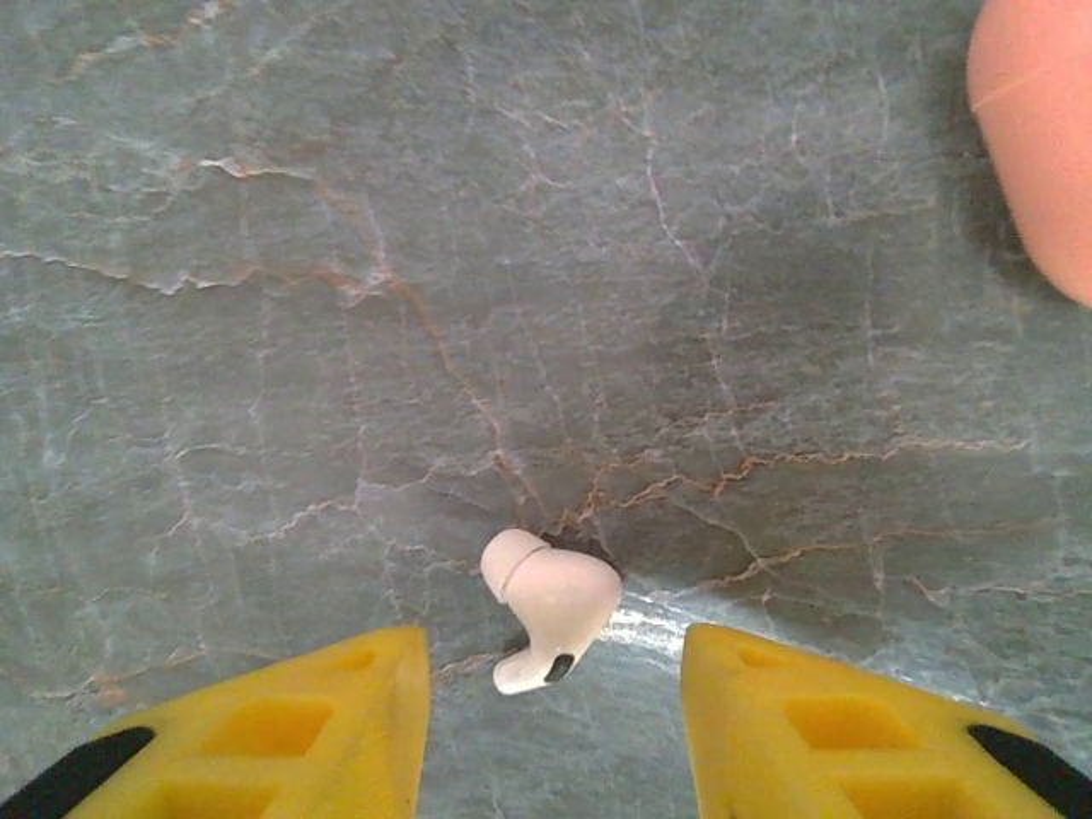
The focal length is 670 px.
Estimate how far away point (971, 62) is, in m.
0.074
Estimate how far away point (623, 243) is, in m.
0.099
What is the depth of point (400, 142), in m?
0.107
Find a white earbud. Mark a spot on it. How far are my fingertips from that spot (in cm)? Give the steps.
Where the fingertips would meet: at (555, 654), depth ~ 9.3 cm
White earbud: at (550, 596), depth ~ 10.8 cm
Forward = object depth - fingertip depth = 10.8 - 9.3 = 1.5 cm
Right of the fingertips ~ -0.1 cm
Down from the fingertips ~ -0.4 cm
Straight-line distance = sqrt(forward**2 + right**2 + down**2) = sqrt(1.5**2 + (-0.1)**2 + (-0.4)**2) = 1.6 cm
